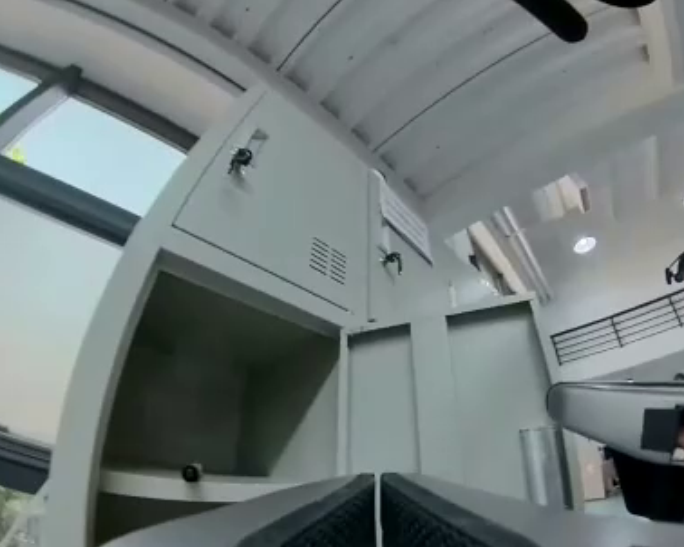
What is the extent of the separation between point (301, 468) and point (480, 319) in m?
0.33

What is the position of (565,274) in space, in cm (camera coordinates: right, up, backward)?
(517.5, 24.4, -528.3)

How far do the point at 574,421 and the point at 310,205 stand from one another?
1.425 ft

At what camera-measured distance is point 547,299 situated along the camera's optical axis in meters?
5.54

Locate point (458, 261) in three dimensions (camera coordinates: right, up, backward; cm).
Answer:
(38.8, 5.1, -88.0)

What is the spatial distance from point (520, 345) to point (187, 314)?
17.42 inches

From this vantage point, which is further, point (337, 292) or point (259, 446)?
point (259, 446)

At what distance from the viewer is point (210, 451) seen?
1.624 feet

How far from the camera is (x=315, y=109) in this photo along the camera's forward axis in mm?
1447

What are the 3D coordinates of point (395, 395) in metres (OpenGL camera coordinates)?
(0.062, -0.142, -0.293)

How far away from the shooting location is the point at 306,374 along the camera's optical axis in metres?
0.43

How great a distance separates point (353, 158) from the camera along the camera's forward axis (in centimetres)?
65.5

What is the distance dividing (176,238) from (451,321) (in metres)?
0.32

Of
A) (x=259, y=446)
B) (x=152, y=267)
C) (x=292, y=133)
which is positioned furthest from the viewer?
(x=292, y=133)

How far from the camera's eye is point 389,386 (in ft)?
1.00

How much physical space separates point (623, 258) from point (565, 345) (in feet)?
7.78

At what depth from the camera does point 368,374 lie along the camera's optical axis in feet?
1.08

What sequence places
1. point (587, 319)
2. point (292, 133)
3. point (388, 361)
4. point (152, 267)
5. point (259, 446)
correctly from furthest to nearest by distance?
point (587, 319)
point (292, 133)
point (259, 446)
point (388, 361)
point (152, 267)

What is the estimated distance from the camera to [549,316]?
5.23m

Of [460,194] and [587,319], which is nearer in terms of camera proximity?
[460,194]

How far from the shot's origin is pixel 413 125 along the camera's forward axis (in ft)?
5.12

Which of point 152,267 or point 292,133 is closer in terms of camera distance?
point 152,267

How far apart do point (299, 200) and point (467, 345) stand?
32.6 centimetres
